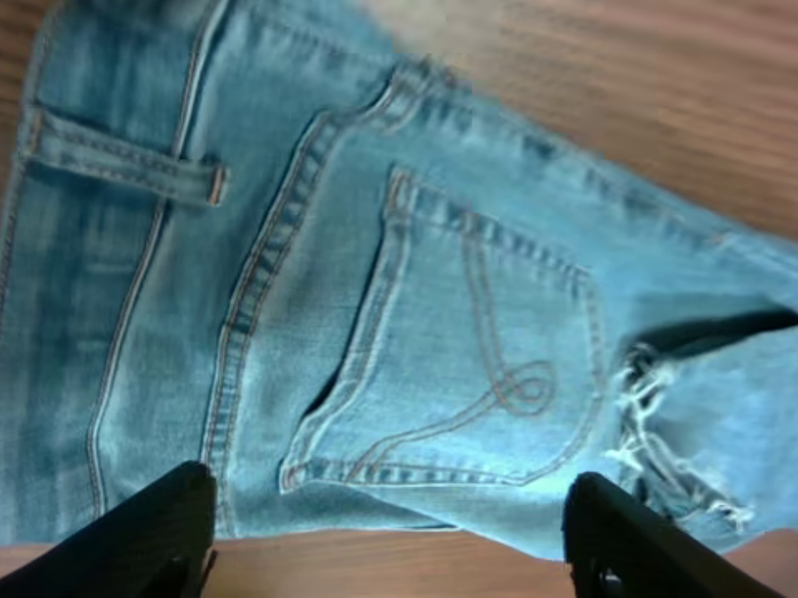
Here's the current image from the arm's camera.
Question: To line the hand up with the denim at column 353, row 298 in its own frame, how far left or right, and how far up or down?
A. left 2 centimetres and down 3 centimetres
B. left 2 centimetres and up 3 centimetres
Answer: A

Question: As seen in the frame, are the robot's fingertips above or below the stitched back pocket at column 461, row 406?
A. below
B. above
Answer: A

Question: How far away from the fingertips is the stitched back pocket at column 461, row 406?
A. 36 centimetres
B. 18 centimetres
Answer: B

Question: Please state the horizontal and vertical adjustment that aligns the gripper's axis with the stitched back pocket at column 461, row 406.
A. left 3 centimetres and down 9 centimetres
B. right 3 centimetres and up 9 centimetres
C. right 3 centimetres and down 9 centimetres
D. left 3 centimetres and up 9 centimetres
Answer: C

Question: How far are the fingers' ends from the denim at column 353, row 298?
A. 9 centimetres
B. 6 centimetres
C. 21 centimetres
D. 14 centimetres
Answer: D

